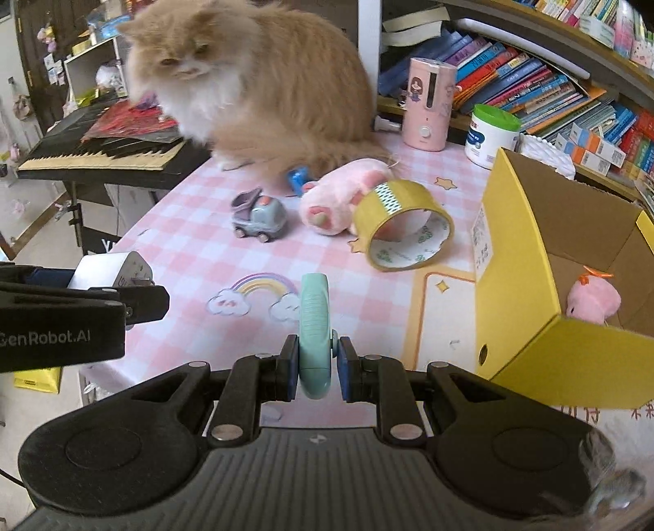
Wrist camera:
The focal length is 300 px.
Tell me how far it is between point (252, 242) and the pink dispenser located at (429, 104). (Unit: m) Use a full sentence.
The actual distance between point (252, 242) and the pink dispenser located at (429, 104) is close to 0.369 metres.
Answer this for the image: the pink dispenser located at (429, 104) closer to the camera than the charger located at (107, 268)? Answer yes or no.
No
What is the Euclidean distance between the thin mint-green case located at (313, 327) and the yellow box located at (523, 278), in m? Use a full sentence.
The distance of the thin mint-green case located at (313, 327) from the yellow box located at (523, 278) is about 0.150 metres.
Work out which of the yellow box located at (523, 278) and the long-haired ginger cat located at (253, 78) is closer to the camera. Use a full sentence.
The nearer to the camera, of the yellow box located at (523, 278) and the long-haired ginger cat located at (253, 78), is the yellow box.
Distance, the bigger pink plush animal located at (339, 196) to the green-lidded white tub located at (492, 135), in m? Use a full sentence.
From the bigger pink plush animal located at (339, 196) to the green-lidded white tub located at (492, 135) it is 0.332 metres.
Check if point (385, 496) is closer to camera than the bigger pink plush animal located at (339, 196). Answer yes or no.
Yes
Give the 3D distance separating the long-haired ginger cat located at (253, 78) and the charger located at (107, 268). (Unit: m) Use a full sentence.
A straight line from the long-haired ginger cat located at (253, 78) to the charger located at (107, 268) would be 0.304 metres long.
